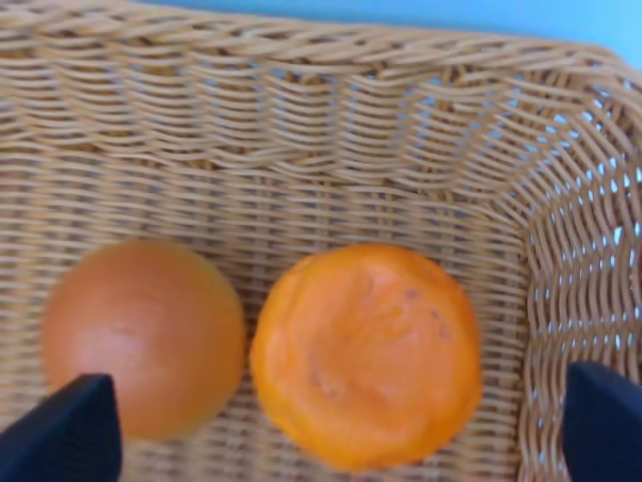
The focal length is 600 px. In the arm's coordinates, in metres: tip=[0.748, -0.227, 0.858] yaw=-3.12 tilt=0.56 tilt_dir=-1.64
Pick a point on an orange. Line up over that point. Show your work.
Orange: pixel (366, 351)
Going straight down, the gripper lands at: (320, 381)
Offset right in the picture ~ 0.014 m
Offset up in the picture ~ 0.009 m
Picture right, in the arm's axes = (cos(yaw), sin(yaw)) = (cos(-3.12), sin(-3.12)) = (-1.000, -0.022)
Picture up, in the arm's axes = (-sin(yaw), cos(yaw)) = (0.022, -1.000)
Move = offset right * picture right + offset up * picture up = 0.014 * (-1.000, -0.022) + 0.009 * (0.022, -1.000) = (-0.014, -0.009) m
New position = tip + move = (0.748, -0.227) + (-0.014, -0.009) = (0.734, -0.236) m
Length of the move = sqrt((-0.014)**2 + (-0.009)**2) = 0.017 m
Lined up before the move (within 0.02 m)? 0.017 < 0.02, so yes
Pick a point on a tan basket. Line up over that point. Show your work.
Tan basket: pixel (302, 121)
Going straight down, the gripper lands at: (320, 381)
Offset right in the picture ~ -0.005 m
Offset up in the picture ~ 0.095 m
Picture right, in the arm's axes = (cos(yaw), sin(yaw)) = (cos(-3.12), sin(-3.12)) = (-1.000, -0.022)
Picture up, in the arm's axes = (-sin(yaw), cos(yaw)) = (0.022, -1.000)
Move = offset right * picture right + offset up * picture up = -0.005 * (-1.000, -0.022) + 0.095 * (0.022, -1.000) = (0.007, -0.095) m
New position = tip + move = (0.748, -0.227) + (0.007, -0.095) = (0.755, -0.322) m
Length of the move = sqrt(0.007**2 + (-0.095)**2) = 0.095 m
Lined up before the move (within 0.02 m)? 0.095 >= 0.02, so no
